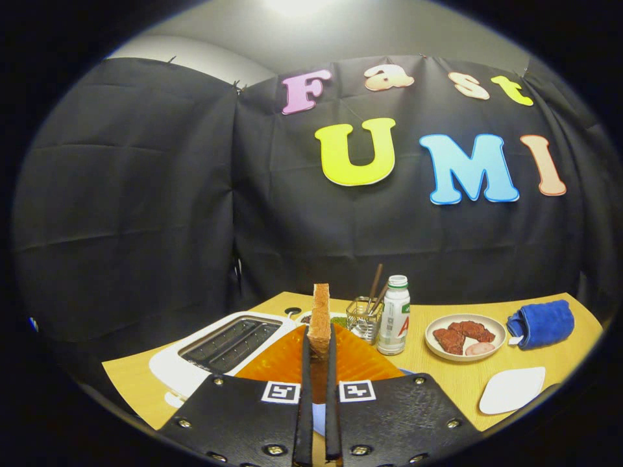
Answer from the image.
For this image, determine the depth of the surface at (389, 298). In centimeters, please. 36.9 cm
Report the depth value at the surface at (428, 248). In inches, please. 25.2 in
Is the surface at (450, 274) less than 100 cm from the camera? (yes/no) Yes
